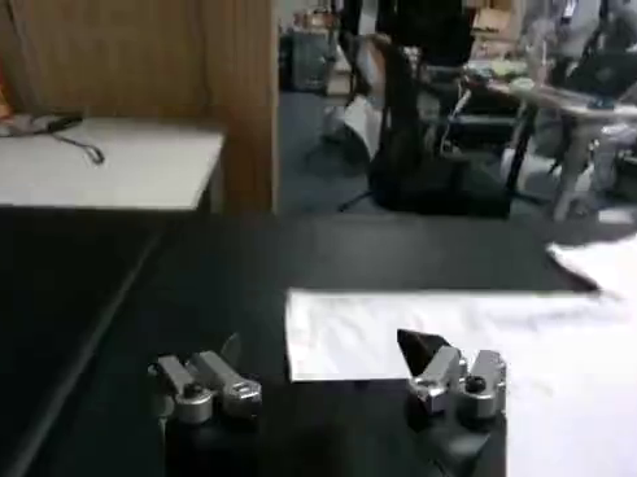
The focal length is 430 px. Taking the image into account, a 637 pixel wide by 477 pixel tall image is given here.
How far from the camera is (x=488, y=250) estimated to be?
0.601 metres

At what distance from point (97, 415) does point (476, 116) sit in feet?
13.919

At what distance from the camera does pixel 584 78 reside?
6.203 feet

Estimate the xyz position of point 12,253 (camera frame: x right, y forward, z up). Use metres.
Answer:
(-0.390, 0.525, -0.019)

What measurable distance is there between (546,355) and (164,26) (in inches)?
48.94

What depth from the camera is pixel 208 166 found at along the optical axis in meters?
0.881

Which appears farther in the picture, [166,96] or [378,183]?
[378,183]

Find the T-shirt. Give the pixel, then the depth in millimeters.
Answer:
(537, 350), 423 millimeters

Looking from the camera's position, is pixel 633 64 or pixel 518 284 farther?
pixel 633 64

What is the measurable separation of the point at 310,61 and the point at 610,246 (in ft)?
18.929

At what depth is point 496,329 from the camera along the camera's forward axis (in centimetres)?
45.0

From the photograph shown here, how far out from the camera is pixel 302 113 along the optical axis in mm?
5087

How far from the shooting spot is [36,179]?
769mm

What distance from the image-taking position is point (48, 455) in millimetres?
296

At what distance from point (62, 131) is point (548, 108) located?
68.32 inches

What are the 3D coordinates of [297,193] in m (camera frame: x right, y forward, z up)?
(-0.149, 3.000, 0.313)

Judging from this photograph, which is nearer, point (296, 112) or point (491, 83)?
point (491, 83)

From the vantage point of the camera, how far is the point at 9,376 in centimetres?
35.5
